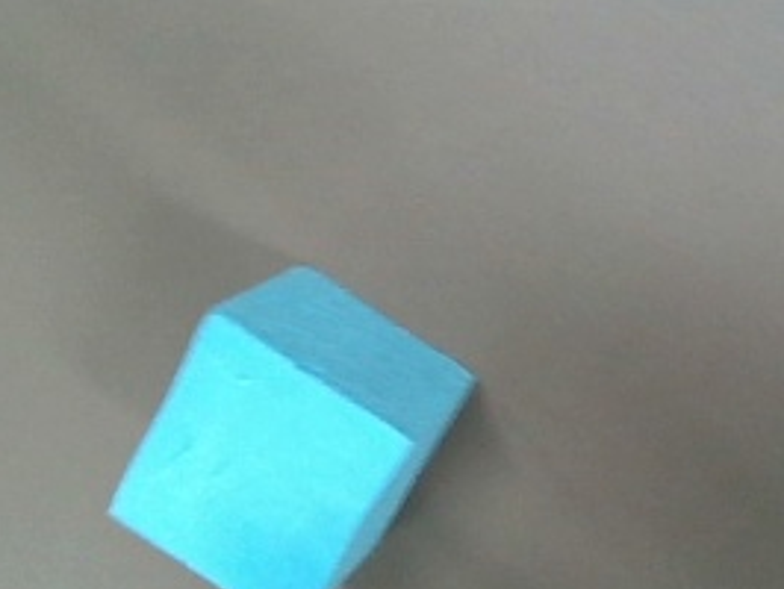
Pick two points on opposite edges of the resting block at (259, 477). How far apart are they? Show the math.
Real size ≈ 8.3 cm
Opposite edges: (197, 572), (371, 308)
Size in pixels = √((371 - 197)² + (572 - 308)²) = 316 px
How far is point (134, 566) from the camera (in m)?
0.36
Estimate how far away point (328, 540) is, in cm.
27.5
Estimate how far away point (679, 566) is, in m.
0.32
